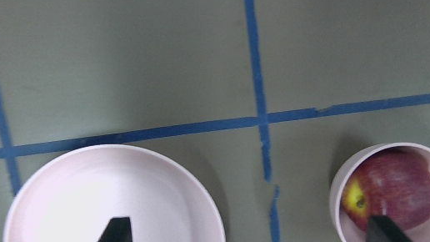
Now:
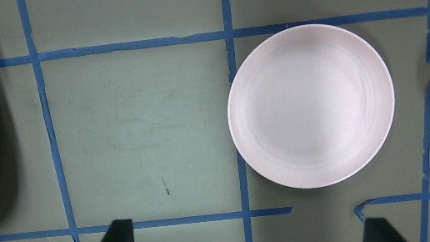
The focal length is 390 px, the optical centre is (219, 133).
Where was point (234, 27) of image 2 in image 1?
[15, 143]
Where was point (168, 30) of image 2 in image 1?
out of view
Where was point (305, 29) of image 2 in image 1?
[98, 150]
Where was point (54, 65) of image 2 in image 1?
out of view
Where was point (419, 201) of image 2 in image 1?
out of view
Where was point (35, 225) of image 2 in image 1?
out of view
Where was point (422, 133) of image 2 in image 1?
out of view
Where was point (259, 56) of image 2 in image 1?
[45, 182]
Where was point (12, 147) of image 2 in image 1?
out of view
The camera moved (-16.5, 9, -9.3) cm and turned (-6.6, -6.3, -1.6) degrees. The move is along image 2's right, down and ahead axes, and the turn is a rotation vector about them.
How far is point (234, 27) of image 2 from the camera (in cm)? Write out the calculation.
Same point in image 1: (15, 143)
Lens distortion: small
Without the rotation = (15, 143) rotated by (6.6, 6.3, 1.6) degrees = (67, 94)
Disparity in x = 67 - 234 = -167 px
Pixels from centre = 67 - 219 = -152 px
Depth = (focal length * move right - pixels from centre * move ahead) / disparity = (390 * (-16.5) - (-152) * (-9.3)) / (-167) = (-6435 - 1413.6) / (-167) = -7848.6 / (-167) = 47.0 cm
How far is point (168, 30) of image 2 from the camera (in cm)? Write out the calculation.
Same point in image 1: out of view, so can't triangulate
Depth by eye: about 46.9 cm
